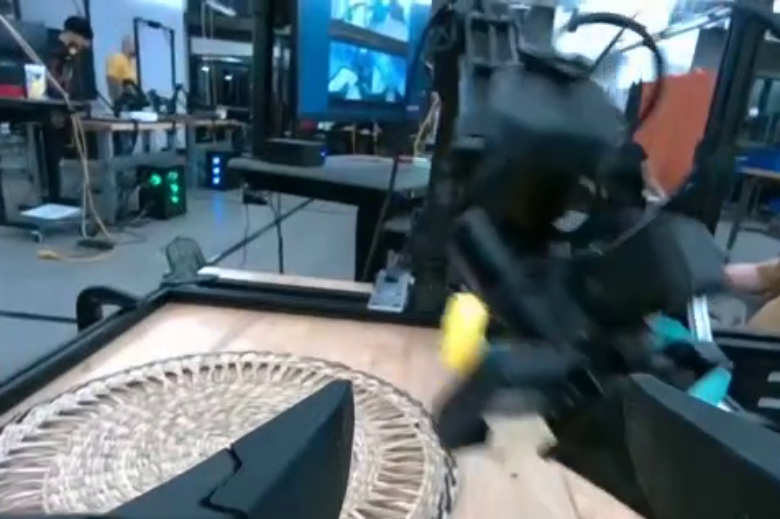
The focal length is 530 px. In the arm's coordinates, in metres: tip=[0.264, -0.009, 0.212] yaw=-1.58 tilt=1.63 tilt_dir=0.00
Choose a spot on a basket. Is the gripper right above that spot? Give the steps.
Basket: at (151, 444)
Where the gripper would land: below the picture
Gap right in the picture ≈ -0.225 m
Gap up in the picture ≈ 0.285 m
Picture right, in the arm's axes = (cos(yaw), sin(yaw)) = (cos(-1.58), sin(-1.58)) = (-0.009, -1.000)
Picture up, in the arm's axes = (-sin(yaw), cos(yaw)) = (1.000, -0.009)
Move = gap right · picture right + gap up · picture up = -0.225 · (-0.009, -1.000) + 0.285 · (1.000, -0.009) = (0.287, 0.222) m
Goal = tip + move = (0.264, -0.009) + (0.287, 0.222) = (0.551, 0.213) m
Length of the move = √(0.287² + 0.222²) = 0.363 m
Lined up (within 0.02 m)? 0.363 ≥ 0.02, so no
